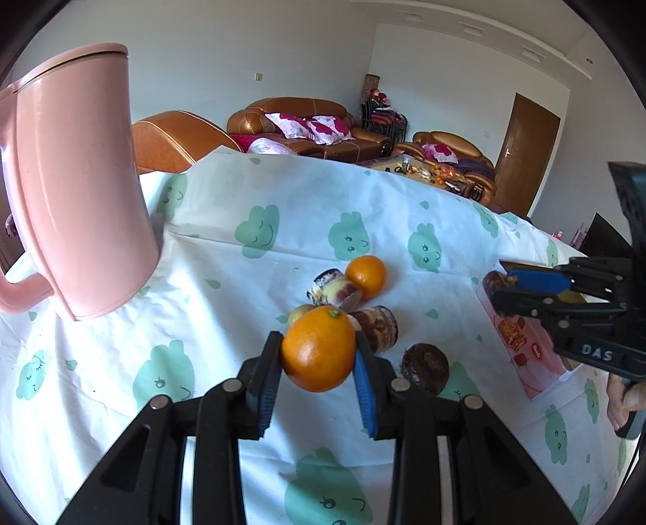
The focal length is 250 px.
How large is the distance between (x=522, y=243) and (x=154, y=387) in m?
0.456

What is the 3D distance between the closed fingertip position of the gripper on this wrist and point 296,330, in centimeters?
3.3

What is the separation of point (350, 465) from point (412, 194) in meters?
0.285

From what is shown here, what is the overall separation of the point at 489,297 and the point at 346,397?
0.135 meters

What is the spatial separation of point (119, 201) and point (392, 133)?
160.92 inches

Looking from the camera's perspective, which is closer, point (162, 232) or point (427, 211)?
point (162, 232)

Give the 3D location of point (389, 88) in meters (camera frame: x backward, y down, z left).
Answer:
(-3.286, -3.312, -1.302)

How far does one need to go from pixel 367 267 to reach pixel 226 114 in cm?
257.6

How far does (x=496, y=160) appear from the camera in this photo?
2968mm

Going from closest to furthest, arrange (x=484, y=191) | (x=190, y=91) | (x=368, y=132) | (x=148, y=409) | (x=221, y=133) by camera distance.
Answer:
1. (x=148, y=409)
2. (x=221, y=133)
3. (x=190, y=91)
4. (x=484, y=191)
5. (x=368, y=132)

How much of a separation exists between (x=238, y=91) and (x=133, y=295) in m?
2.640

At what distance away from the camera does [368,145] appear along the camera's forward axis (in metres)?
2.747

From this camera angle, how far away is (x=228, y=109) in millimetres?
1956

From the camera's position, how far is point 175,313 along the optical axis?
16.4 cm

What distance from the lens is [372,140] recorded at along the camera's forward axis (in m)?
2.965

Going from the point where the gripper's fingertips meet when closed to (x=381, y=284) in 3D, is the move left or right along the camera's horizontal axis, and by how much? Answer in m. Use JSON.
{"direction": "right", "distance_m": 0.055}

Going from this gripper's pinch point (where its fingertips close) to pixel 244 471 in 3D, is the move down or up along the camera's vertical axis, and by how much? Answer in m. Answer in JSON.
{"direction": "down", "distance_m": 0.068}

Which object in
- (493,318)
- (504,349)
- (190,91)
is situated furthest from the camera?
(190,91)

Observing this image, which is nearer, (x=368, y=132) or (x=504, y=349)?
(x=504, y=349)

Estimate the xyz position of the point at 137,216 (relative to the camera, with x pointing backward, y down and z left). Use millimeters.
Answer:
(-174, -53, 159)

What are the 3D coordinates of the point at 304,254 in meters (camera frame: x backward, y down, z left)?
(-0.246, -0.022, 0.012)

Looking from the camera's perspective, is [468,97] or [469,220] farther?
[468,97]

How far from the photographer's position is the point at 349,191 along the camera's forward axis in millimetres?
273

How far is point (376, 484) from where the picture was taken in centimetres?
9.9

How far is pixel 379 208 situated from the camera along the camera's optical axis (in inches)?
10.70

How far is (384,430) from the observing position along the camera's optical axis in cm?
6.4

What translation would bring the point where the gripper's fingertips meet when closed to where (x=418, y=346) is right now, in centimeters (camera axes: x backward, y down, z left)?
(-1.9, 1.2, -6.9)
